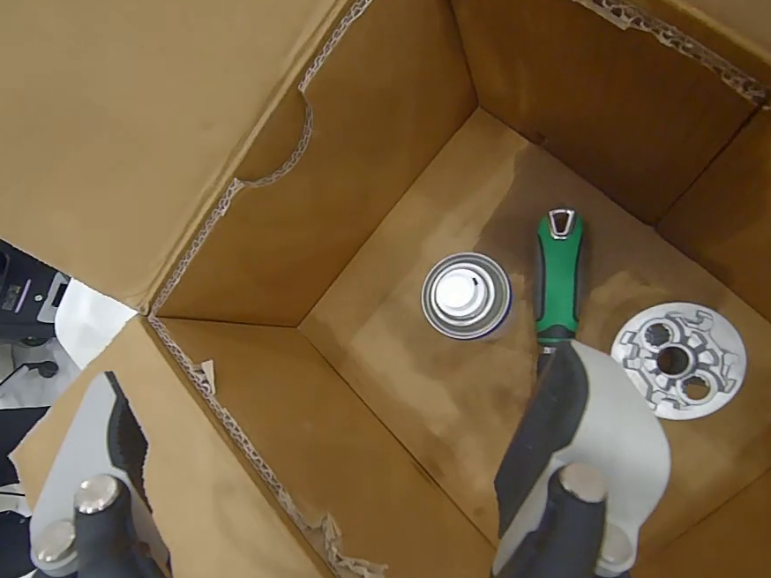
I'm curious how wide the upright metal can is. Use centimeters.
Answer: 4.4 centimeters
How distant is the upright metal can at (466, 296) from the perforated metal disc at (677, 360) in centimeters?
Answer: 11.3 centimeters
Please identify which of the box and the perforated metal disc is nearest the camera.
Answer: the perforated metal disc
